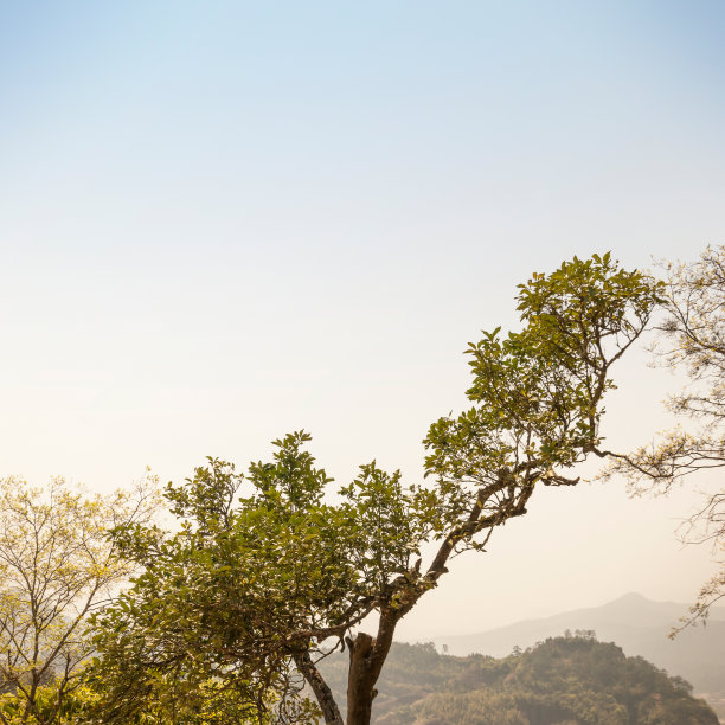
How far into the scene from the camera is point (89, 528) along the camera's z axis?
1609 cm

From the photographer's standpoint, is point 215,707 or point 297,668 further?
point 297,668

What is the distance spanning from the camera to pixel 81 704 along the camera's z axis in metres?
11.4

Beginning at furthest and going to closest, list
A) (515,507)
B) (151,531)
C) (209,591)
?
(151,531), (515,507), (209,591)

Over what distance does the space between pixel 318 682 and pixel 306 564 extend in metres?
4.36

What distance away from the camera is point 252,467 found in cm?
938

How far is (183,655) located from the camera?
630 centimetres

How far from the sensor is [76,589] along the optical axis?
605 inches

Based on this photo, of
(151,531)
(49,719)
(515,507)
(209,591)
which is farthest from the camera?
(49,719)

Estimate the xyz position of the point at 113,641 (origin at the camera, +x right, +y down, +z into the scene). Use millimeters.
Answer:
(-3267, 3655, 6211)

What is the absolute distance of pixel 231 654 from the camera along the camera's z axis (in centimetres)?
619

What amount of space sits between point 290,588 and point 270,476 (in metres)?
3.37

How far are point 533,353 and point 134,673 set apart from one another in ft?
24.4

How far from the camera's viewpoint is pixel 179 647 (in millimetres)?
5926

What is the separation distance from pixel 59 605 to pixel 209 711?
1190 centimetres

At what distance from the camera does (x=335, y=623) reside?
673 cm

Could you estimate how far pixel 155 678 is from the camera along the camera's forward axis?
6191 millimetres

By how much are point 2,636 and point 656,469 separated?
63.0 ft

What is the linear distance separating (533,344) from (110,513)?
1552cm

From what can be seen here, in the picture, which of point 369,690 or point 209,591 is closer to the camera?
point 209,591

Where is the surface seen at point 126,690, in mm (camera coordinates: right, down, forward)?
(-3069, 4254, 6156)

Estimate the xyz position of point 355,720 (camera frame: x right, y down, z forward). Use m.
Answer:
(-0.11, 5.86, 7.75)

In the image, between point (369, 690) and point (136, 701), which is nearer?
point (136, 701)
